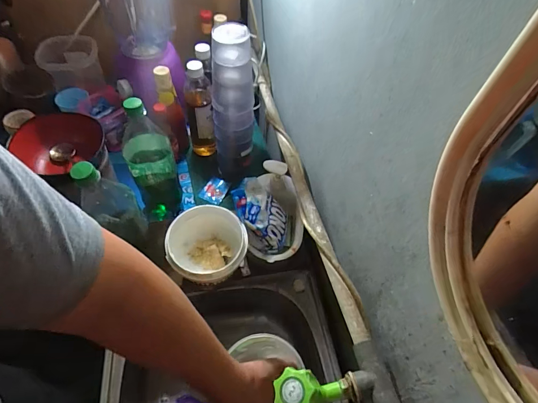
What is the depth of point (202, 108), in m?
0.746
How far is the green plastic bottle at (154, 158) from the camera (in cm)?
63.9
